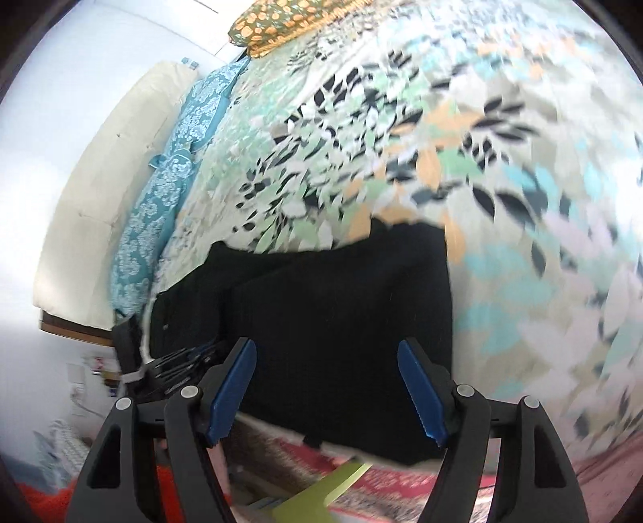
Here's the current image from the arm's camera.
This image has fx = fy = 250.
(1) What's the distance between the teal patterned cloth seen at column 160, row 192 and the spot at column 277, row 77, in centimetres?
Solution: 57.8 centimetres
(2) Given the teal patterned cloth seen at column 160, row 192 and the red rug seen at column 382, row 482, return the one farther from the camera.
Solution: the teal patterned cloth
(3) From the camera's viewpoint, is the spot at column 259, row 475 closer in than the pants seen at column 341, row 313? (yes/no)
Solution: no
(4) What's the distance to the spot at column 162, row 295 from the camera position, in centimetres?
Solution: 48.3 centimetres
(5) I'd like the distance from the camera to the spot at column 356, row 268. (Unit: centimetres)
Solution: 22.4 centimetres
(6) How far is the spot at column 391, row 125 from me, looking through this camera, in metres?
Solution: 0.268 metres
